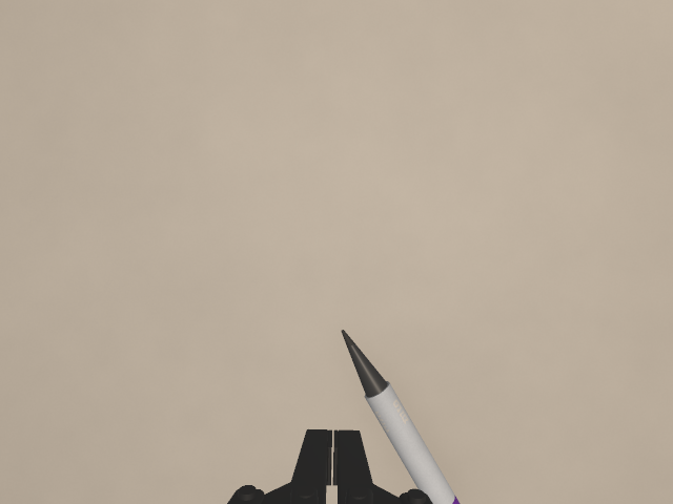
Measured point to point, point (346,277) and the marker @ (401,429) are 2.9 inches apart.
Measured point to point, point (218,408) and point (107,282) are 3.1 inches apart.
Measured point to point, point (103,424) and point (655,270) are 10.9 inches apart.
Measured point to point, point (599,281) and point (572,445) are 3.2 inches apart.
In camera coordinates, the marker @ (401,429) has a depth of 7.6 inches.
